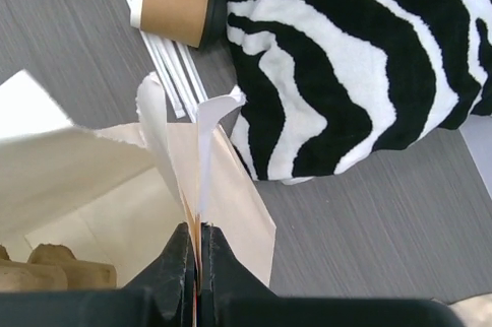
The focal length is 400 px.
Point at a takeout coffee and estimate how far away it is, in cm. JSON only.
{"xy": [178, 5], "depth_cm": 45.1}
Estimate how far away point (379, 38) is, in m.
0.412
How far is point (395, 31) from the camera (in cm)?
41.2
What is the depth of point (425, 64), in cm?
42.4
